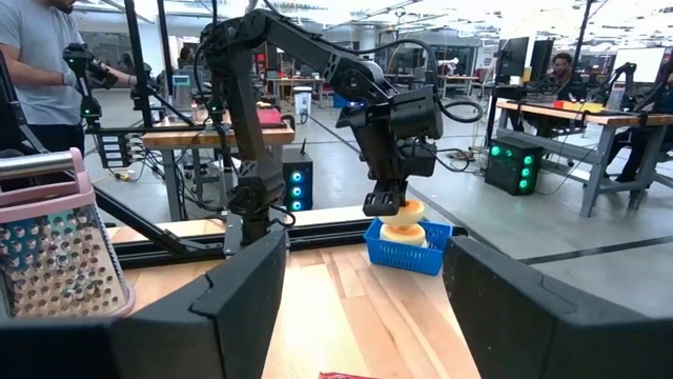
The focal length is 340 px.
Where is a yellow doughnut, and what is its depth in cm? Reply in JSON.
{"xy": [410, 215], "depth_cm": 61.5}
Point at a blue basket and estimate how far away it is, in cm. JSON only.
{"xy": [422, 259], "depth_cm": 60.5}
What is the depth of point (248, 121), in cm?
60.4
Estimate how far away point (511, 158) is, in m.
3.30
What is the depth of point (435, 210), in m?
2.97
